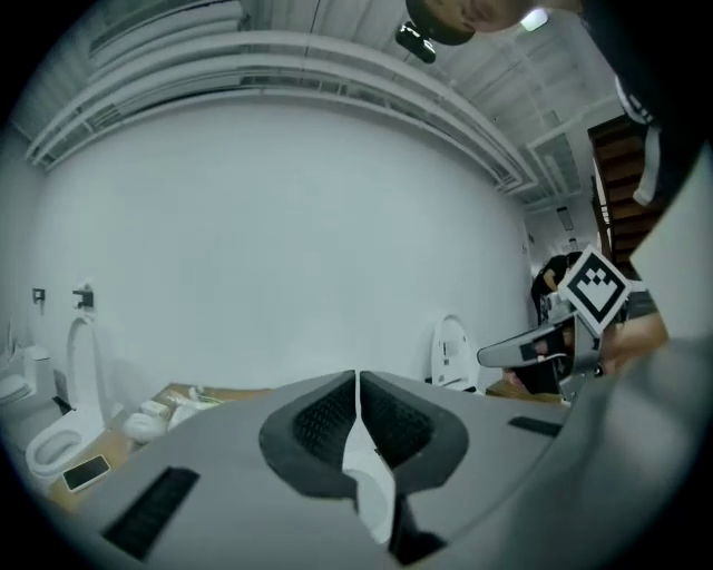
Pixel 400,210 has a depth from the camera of one thousand ninety-two millimetres.
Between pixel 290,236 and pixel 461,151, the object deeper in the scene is pixel 461,151.
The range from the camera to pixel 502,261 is one thousand five hundred forty-eight millimetres.
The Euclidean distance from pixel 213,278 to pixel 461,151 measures two thousand six hundred sixty-four millimetres.
